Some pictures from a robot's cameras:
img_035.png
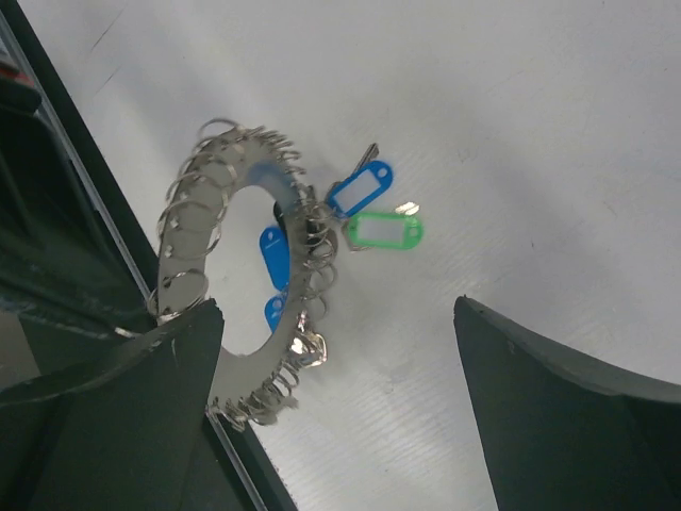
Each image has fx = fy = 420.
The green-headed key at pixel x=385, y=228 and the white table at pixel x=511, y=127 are 0.10 m apart.
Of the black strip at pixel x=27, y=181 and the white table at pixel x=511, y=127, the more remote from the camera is the white table.
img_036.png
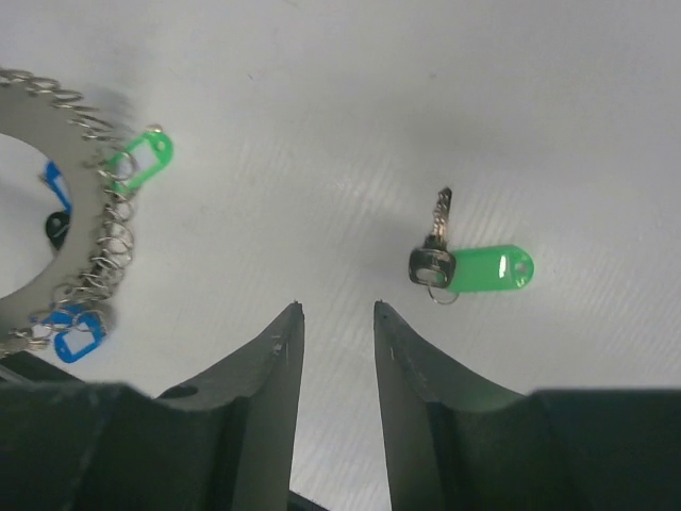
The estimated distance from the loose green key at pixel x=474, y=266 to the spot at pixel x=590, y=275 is 0.06 m.
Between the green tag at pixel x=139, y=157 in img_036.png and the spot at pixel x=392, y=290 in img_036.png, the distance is 0.17 m.
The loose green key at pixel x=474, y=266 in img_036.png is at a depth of 0.22 m.
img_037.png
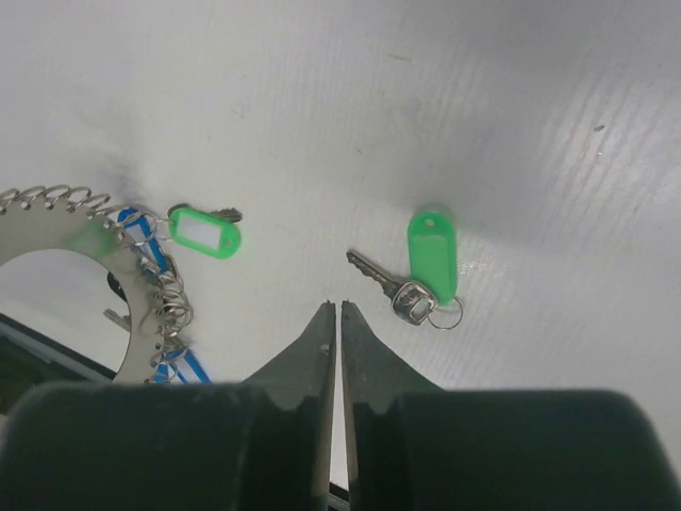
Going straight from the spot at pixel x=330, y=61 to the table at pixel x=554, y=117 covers 0.10 m.
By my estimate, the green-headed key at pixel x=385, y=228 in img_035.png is 0.27 m from the camera.
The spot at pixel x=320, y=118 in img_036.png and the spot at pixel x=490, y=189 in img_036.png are 0.10 m apart.
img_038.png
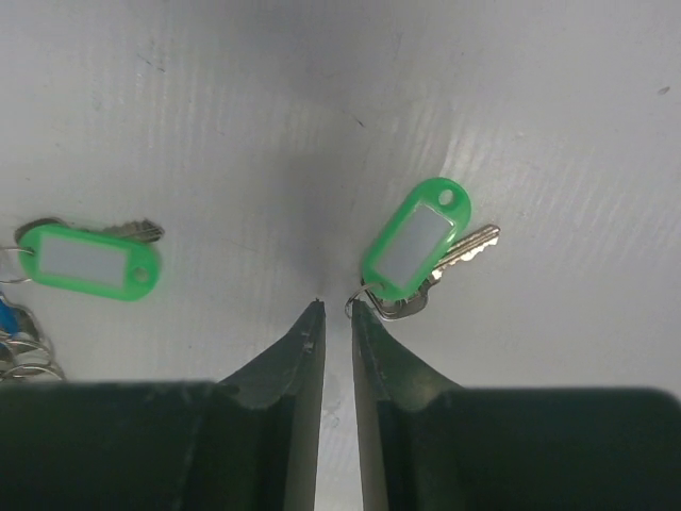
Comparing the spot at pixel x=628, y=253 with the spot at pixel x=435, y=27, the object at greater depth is the spot at pixel x=628, y=253.
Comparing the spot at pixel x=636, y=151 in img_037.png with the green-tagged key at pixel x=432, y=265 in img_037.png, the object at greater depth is the green-tagged key at pixel x=432, y=265 in img_037.png.
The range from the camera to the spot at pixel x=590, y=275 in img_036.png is 0.22 m.
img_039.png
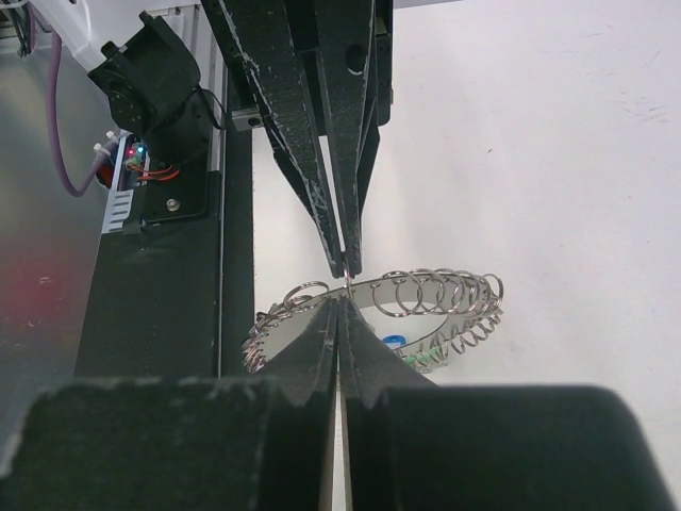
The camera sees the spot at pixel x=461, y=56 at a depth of 0.55 m.
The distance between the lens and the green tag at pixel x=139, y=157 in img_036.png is 0.25 m.
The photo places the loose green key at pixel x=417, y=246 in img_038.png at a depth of 0.15 m.
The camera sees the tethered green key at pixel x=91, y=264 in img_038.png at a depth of 0.15 m.
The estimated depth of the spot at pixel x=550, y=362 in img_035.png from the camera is 0.09 m.
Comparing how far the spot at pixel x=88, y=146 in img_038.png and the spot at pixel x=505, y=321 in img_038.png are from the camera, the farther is the spot at pixel x=505, y=321 in img_038.png.
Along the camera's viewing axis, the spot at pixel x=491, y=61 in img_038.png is 0.13 m out.
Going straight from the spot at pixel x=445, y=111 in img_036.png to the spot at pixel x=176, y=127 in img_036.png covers 0.15 m.
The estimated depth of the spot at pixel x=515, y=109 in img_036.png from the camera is 0.21 m.
